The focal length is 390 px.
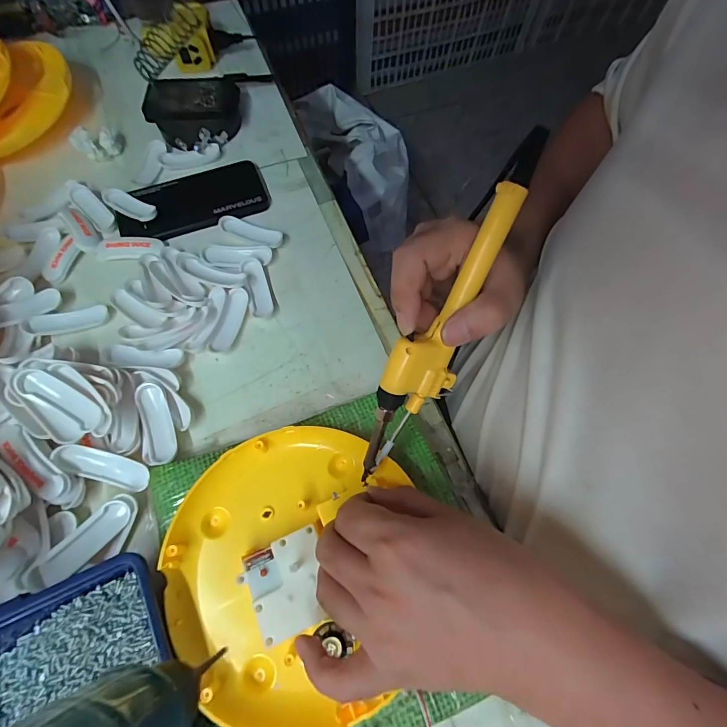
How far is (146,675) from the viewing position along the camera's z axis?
10.8cm

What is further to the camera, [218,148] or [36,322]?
[218,148]

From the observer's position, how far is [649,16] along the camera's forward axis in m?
1.693

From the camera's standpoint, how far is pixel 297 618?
24.4 cm

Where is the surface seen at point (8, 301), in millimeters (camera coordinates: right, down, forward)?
(-337, -59, 366)

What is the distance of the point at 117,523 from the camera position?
0.981ft

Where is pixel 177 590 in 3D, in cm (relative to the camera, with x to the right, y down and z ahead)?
(-12.8, 15.6, 26.6)

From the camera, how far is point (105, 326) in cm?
37.0

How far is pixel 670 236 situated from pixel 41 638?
0.426 m

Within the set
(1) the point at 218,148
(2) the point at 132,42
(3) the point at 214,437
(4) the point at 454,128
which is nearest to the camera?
(3) the point at 214,437

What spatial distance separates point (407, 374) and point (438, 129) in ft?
5.102

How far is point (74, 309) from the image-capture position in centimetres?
38.4

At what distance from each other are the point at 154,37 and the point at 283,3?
1.052m

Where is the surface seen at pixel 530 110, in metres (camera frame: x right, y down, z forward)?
(0.725, -1.098, 1.676)

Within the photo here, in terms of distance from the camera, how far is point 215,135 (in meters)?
0.464

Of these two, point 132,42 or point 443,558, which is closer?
point 443,558

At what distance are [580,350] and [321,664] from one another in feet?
0.736

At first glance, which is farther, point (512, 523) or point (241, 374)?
point (241, 374)

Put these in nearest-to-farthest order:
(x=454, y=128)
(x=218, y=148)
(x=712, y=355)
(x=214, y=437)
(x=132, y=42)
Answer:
(x=712, y=355), (x=214, y=437), (x=218, y=148), (x=132, y=42), (x=454, y=128)

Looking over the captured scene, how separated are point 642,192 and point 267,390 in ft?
0.986

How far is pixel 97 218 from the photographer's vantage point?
421mm

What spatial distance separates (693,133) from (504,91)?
1.795 m

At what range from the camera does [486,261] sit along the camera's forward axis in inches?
9.19
